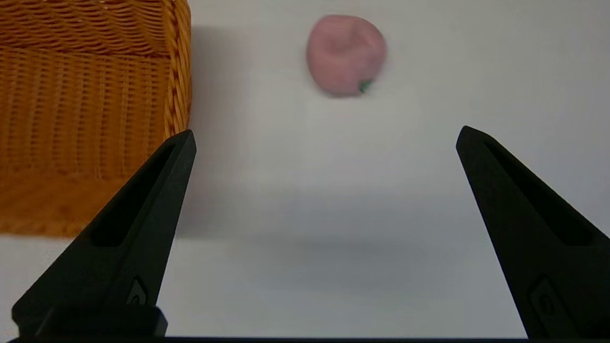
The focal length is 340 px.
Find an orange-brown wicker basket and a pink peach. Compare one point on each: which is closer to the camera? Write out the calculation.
Orange-brown wicker basket: at (59, 103), depth ≈ 32.7 cm
Pink peach: at (346, 54), depth ≈ 27.8 cm
Comparison: 27.8 < 32.7
Closer: pink peach
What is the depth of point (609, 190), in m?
0.304
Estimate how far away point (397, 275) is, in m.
0.314
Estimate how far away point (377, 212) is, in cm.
31.6
